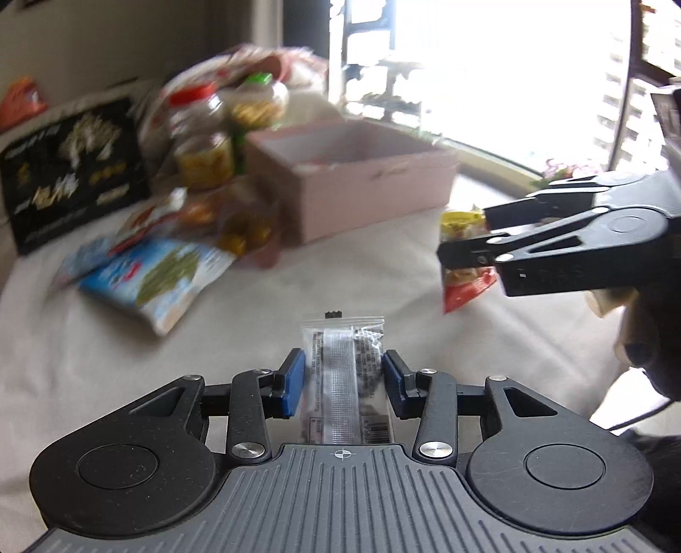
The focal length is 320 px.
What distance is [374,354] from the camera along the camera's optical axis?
0.143 metres

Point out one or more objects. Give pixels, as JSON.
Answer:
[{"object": "clear snack sachet", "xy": [342, 374]}]

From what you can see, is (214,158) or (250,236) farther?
(214,158)

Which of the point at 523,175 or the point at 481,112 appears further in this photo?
the point at 481,112

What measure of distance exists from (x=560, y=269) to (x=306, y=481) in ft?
0.383

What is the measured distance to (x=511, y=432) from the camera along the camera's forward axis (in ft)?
0.202

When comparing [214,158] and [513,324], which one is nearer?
[513,324]

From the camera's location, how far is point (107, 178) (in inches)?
13.44

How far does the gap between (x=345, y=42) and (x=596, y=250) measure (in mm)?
3540

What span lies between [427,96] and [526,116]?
78.7 cm

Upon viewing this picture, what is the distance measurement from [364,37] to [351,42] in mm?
206

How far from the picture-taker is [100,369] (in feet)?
0.576

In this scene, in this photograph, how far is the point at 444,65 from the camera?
1.957 metres

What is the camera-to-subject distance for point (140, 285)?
223 millimetres

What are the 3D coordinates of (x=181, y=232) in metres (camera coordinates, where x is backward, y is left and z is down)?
(-0.311, 0.172, -0.053)

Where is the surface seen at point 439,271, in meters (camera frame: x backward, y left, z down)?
(-0.270, -0.086, -0.009)

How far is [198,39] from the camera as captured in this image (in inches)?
34.04

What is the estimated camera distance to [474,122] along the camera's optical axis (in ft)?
7.059
